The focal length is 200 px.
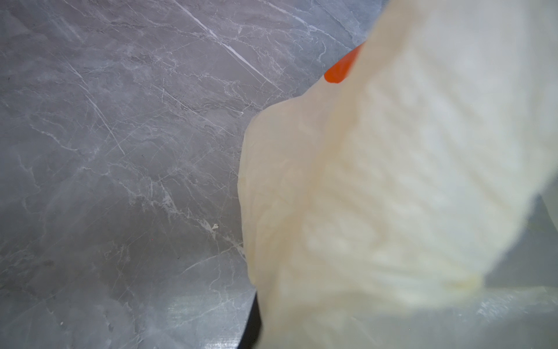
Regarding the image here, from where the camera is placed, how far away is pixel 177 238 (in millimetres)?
237

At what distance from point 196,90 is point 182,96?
0.02 meters

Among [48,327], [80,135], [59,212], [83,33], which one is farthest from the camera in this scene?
[83,33]

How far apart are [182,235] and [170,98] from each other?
187mm

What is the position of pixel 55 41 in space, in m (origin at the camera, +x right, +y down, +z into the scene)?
(-0.359, -0.201, 0.323)

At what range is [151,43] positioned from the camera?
1.062 feet

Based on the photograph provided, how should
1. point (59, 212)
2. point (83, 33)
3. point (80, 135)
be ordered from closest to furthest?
1. point (59, 212)
2. point (80, 135)
3. point (83, 33)

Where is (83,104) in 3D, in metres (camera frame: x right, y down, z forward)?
(-0.279, -0.091, 0.289)

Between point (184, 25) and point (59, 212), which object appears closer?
point (59, 212)

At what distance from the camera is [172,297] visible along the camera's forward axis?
0.22 m

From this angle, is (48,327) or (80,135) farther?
(80,135)

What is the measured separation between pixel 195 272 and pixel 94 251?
0.406 ft

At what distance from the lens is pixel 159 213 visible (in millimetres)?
245

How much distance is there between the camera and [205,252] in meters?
0.23

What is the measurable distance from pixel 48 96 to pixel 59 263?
0.759ft

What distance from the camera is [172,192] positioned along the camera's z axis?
25.3cm

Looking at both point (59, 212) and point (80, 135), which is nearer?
point (59, 212)

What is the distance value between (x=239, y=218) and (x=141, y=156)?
0.517ft

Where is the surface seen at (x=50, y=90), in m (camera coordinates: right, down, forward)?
(-0.336, -0.113, 0.295)

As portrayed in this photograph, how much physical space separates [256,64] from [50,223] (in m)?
0.34

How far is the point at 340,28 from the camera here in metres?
0.34

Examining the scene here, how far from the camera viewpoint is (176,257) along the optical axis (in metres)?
0.23

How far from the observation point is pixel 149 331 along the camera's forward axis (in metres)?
0.21
